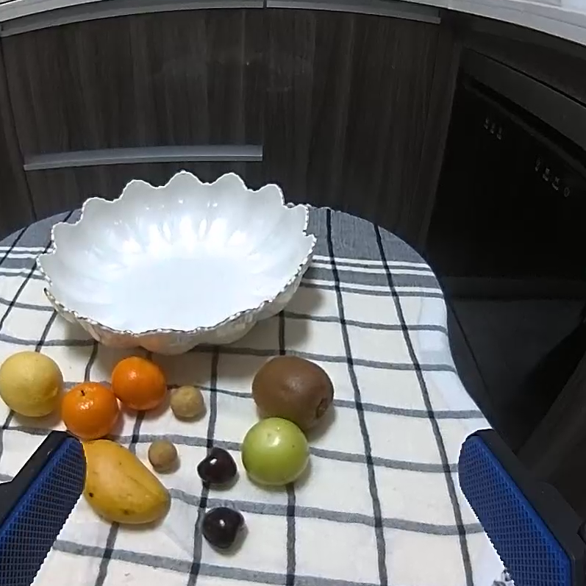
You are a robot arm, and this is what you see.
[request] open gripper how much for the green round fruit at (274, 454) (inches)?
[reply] 1.8 inches
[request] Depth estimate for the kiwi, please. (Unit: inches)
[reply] 12.7 inches
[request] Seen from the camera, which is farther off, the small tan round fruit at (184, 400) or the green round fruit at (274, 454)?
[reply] the small tan round fruit
